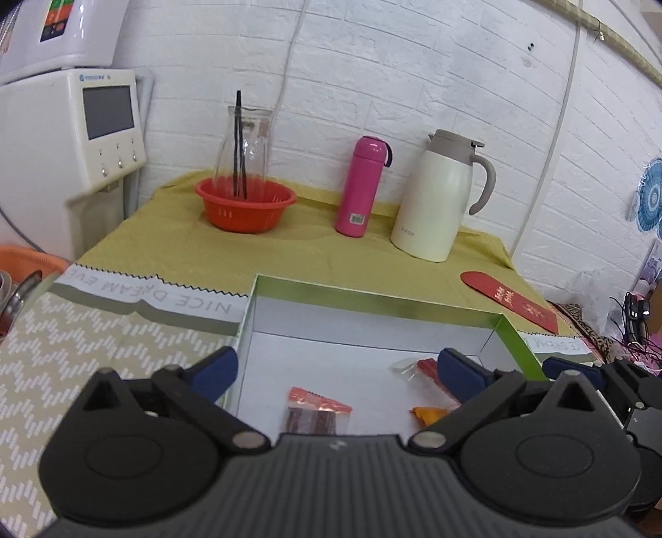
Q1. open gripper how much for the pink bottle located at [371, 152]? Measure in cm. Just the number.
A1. 6.1

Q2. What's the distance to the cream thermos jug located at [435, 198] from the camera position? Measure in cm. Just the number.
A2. 55.6

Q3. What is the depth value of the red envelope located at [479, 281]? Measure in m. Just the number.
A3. 0.573

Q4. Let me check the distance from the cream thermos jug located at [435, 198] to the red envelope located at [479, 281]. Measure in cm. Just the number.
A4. 18.5

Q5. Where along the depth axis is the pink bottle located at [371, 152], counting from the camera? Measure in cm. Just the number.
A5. 54.2

